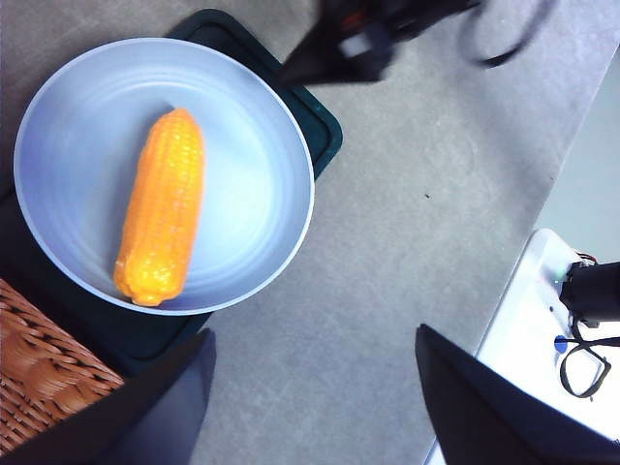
Q: How much length does the yellow-orange corn have?
[A] 13.9 centimeters [B] 20.1 centimeters [C] 6.7 centimeters [D] 9.7 centimeters
A: A
Q: Find the depth of the light-blue plate.
[A] 36.9 centimeters [B] 18.4 centimeters
A: A
Q: What's the distance between the light-blue plate at (253, 145) and the flat black tray at (320, 127)?
[A] 3.1 centimeters [B] 2.1 centimeters [C] 6.9 centimeters [D] 4.7 centimeters
A: C
Q: From the yellow-orange corn at (163, 218), how far is the brown wicker basket at (39, 368)?
[A] 5.4 centimeters [B] 2.6 centimeters [C] 11.1 centimeters [D] 22.9 centimeters
A: C
